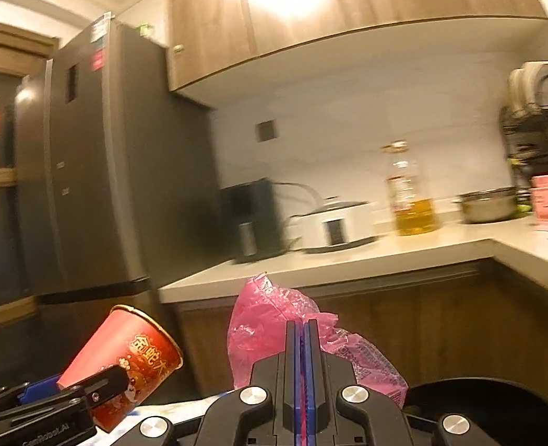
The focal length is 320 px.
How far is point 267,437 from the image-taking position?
0.219 ft

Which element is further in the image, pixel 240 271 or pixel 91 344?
pixel 240 271

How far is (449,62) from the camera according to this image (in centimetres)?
115.9

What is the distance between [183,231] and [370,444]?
1.183m

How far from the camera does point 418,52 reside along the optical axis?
1.132 metres

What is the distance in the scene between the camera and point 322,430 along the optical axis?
6.7cm

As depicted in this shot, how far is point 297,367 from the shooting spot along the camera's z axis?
9.5 centimetres

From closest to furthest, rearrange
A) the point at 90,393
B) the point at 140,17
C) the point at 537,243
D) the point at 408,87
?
1. the point at 90,393
2. the point at 537,243
3. the point at 408,87
4. the point at 140,17

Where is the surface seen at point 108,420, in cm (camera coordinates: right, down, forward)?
(-11.4, 12.6, 16.4)

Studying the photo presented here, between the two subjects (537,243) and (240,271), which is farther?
(240,271)

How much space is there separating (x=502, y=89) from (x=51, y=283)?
2053mm

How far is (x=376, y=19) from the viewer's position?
92.1 centimetres

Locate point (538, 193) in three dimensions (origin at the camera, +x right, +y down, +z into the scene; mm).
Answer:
(659, -94, 608)

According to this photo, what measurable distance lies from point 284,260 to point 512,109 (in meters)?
1.040

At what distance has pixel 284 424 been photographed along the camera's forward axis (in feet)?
0.231

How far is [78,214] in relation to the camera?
938 millimetres

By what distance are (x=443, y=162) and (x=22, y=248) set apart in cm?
188.4
